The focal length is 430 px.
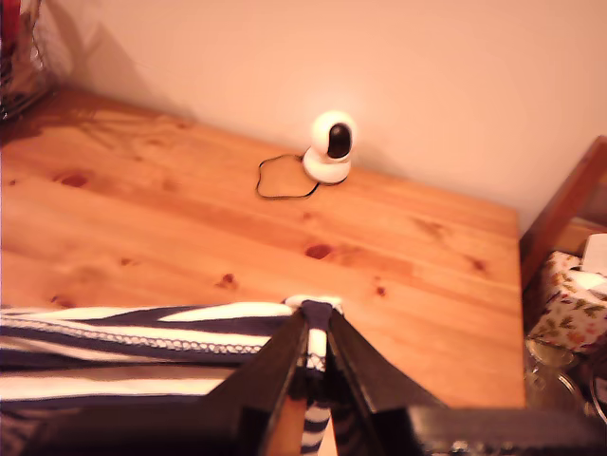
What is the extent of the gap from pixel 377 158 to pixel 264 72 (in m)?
0.248

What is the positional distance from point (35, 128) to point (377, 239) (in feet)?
2.110

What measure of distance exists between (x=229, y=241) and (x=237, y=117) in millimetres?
277

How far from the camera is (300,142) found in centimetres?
81.2

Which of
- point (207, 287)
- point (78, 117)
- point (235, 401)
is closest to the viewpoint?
point (235, 401)

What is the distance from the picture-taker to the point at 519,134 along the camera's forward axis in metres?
0.674

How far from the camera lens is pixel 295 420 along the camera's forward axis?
0.101 meters

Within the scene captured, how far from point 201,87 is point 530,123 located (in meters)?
0.556

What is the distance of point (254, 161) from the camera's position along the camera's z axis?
0.787 metres

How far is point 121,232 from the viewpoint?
65.1cm

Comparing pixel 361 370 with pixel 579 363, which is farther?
pixel 579 363

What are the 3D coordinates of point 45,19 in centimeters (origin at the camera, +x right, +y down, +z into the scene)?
(-47.9, -37.8, 78.2)

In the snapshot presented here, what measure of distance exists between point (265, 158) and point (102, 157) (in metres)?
0.281

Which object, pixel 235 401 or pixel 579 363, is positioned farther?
pixel 579 363

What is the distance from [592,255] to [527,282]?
0.130 m

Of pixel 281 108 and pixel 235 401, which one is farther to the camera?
pixel 281 108

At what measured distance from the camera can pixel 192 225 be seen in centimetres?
67.3

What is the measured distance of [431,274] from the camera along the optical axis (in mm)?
656

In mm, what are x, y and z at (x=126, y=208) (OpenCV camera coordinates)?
(-289, -30, 684)

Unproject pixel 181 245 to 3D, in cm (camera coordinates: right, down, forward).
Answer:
(-19.1, 2.7, 64.6)

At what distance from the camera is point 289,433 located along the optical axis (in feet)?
0.311

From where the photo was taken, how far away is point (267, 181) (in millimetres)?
755

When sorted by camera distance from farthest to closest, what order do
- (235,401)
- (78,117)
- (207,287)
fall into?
(78,117)
(207,287)
(235,401)
